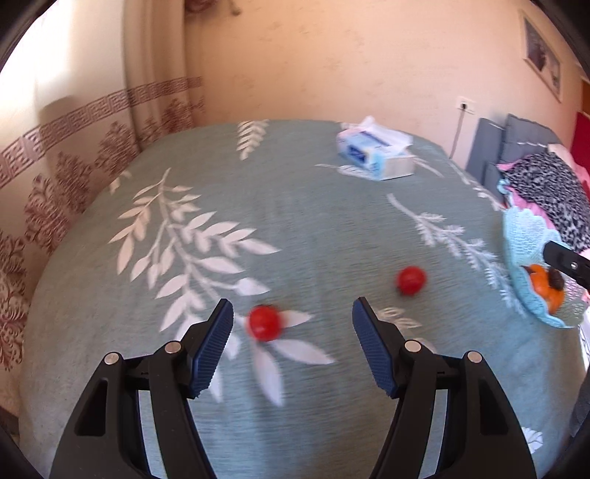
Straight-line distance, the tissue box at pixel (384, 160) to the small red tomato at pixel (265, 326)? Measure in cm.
29.8
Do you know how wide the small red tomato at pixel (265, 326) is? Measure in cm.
2.4
